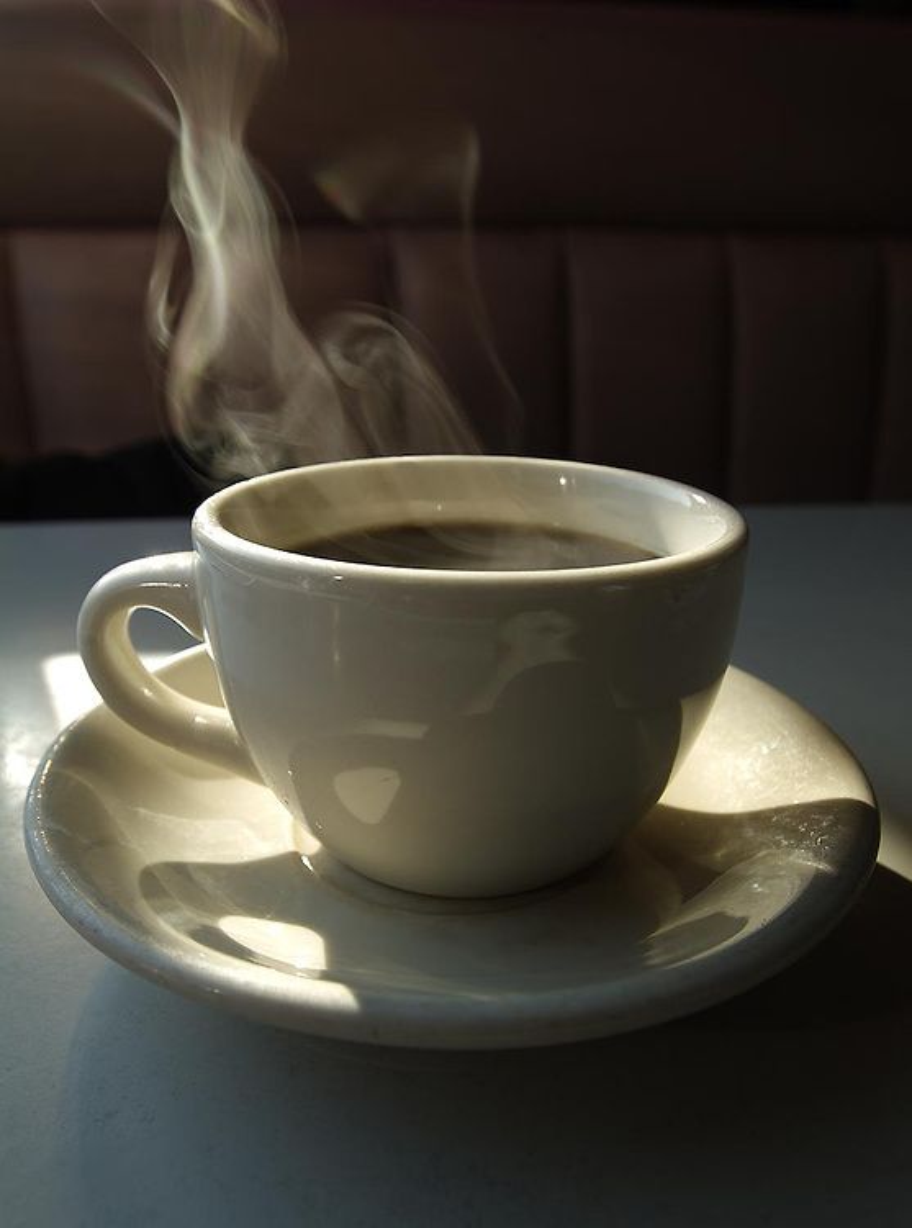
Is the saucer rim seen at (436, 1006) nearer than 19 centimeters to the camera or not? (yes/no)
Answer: no
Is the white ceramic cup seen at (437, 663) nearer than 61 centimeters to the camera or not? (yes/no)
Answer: yes
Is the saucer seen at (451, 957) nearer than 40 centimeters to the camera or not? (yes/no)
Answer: yes
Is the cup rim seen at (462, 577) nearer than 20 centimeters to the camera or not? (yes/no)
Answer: no
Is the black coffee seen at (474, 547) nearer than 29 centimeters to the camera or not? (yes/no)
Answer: no
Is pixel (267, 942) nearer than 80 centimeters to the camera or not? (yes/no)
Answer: yes
